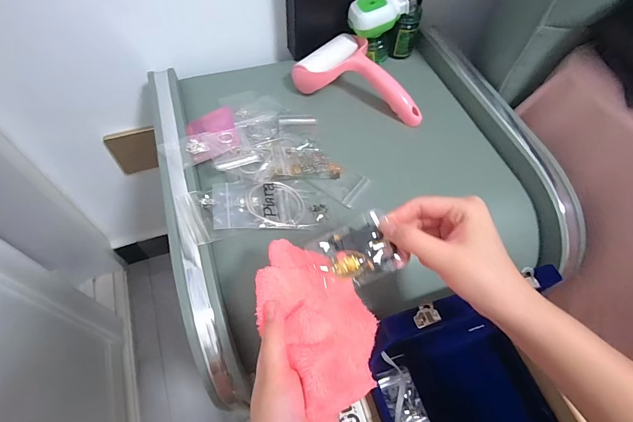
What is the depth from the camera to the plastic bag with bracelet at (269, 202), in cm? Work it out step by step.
Edge pixels: (210, 207), (326, 205)
Real size across the line of sight: about 12.6 cm
Size in the image = sqrt((326 - 210)^2 + (207 - 205)^2) = 116 px
Focal length: about 350 px
Depth = focal length * real size / size in the image = 350 * 12.6 / 116 = 38.0 cm
